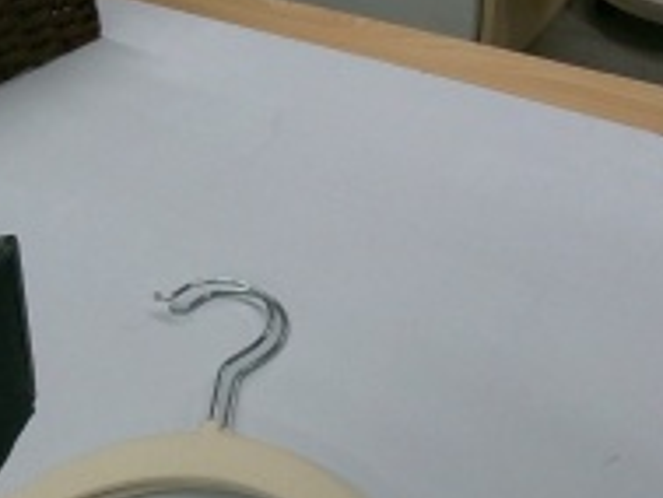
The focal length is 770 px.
Question: closest to cam between the point at (356,187) and the point at (541,408)?
Answer: the point at (541,408)

Question: closest to cam between the point at (40,338) and the point at (170,29)?
Answer: the point at (40,338)

Question: closest to cam between the point at (61,282) and the point at (135,394)?
Answer: the point at (135,394)

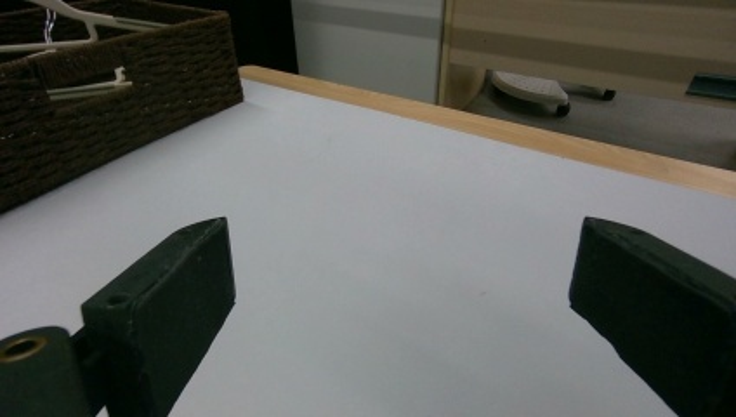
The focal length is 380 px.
Question: closest to cam between the point at (676,306) and the point at (174,47)?
Answer: the point at (676,306)

Question: closest to cam between the point at (262,185) and the point at (276,301)?
Answer: the point at (276,301)

Question: closest to cam between the point at (139,68) and the point at (683,285)?
Answer: the point at (683,285)

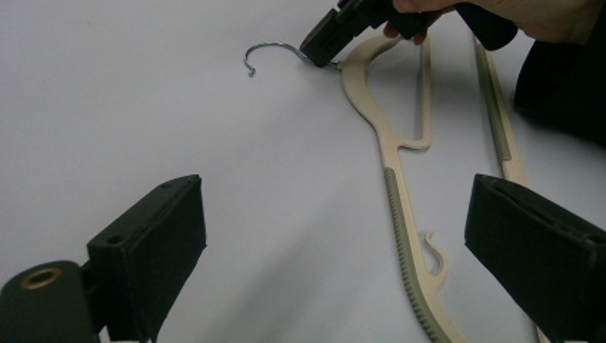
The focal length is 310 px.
Question: closest to cam between the point at (308,273) and the point at (520,249)?
Answer: the point at (520,249)

Question: closest to cam between the point at (32,50) and the point at (533,32)?
Answer: the point at (533,32)

Question: closest to cam between the point at (12,169) and the point at (403,323)?
Answer: the point at (403,323)

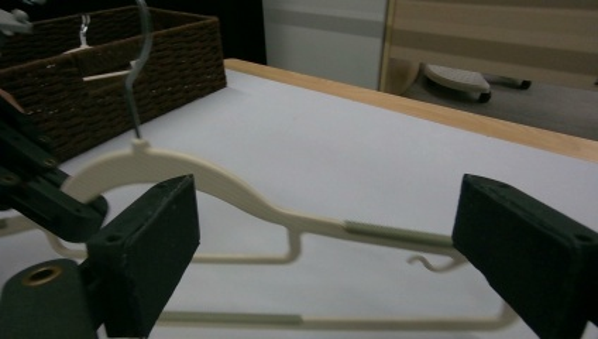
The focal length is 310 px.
Question: closest to cam between the point at (392,170) and the point at (336,112)?
Answer: the point at (392,170)

Question: closest to cam between the point at (215,150) and the point at (212,60)?
Answer: the point at (215,150)

Question: closest to cam between the point at (521,266) and the point at (368,216)?
Answer: the point at (521,266)

